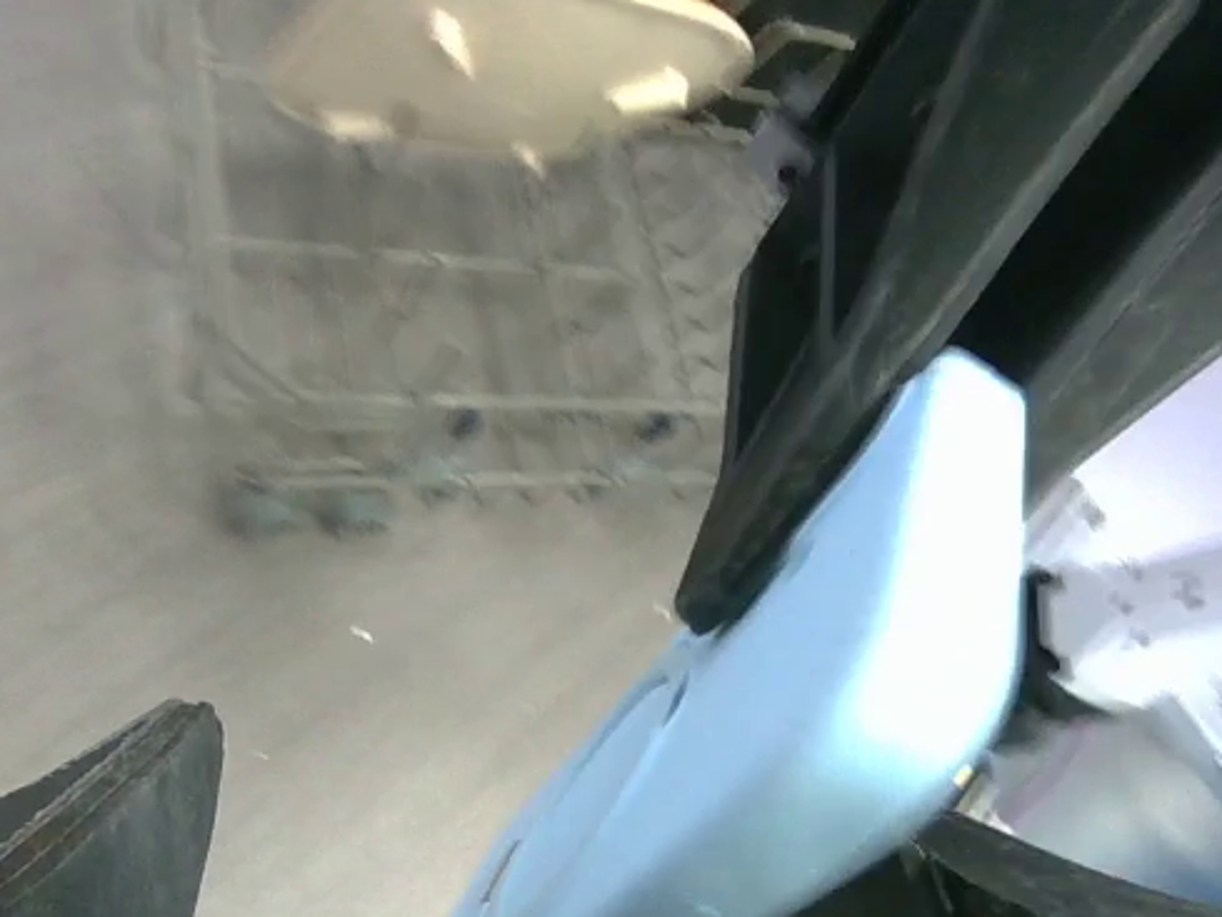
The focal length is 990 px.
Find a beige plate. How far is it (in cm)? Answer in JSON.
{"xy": [536, 76], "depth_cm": 43.1}
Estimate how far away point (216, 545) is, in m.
0.482
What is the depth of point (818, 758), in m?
0.080
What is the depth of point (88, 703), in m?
0.438
